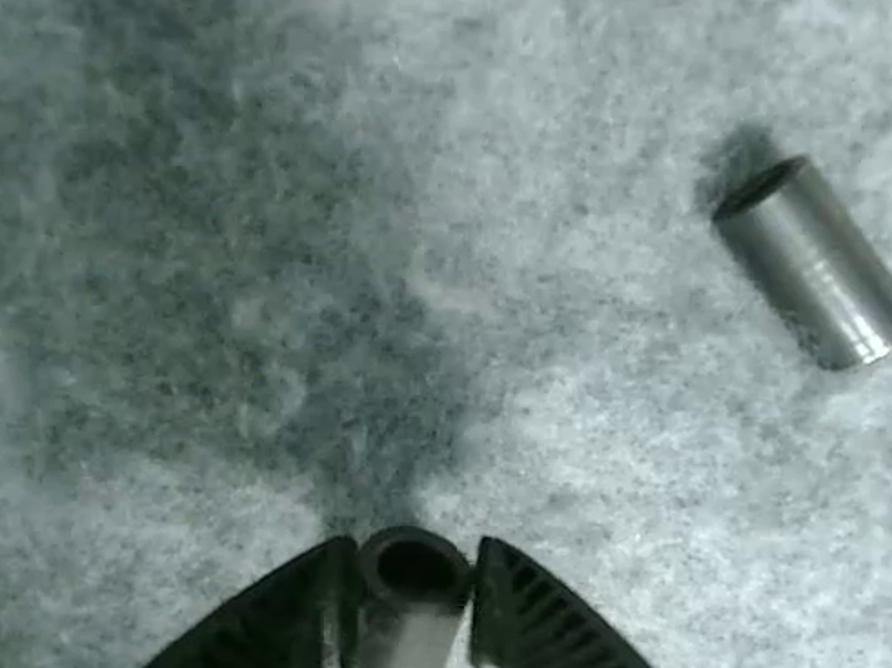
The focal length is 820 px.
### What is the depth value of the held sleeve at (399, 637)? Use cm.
about 11.9 centimeters

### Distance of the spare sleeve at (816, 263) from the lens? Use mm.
about 135 millimeters

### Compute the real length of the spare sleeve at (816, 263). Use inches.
about 1.5 inches

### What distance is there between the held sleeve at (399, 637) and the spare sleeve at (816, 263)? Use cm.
about 9.0 centimeters

